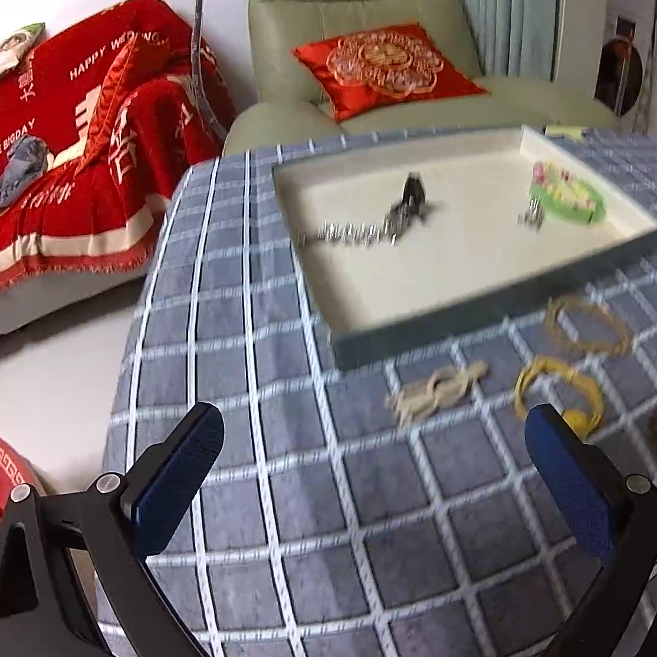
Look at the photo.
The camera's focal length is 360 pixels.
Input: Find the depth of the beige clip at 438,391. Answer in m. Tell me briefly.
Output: Somewhere near 0.184m.
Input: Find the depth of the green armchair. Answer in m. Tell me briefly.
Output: Somewhere near 0.903m.
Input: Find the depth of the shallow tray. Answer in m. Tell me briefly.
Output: Somewhere near 0.202m.
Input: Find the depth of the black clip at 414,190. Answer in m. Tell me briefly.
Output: Somewhere near 0.271m.
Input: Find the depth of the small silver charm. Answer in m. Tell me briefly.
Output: Somewhere near 0.279m.
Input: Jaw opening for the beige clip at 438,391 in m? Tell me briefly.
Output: 0.019m or so.
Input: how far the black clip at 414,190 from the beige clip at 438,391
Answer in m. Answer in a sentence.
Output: I get 0.158m.
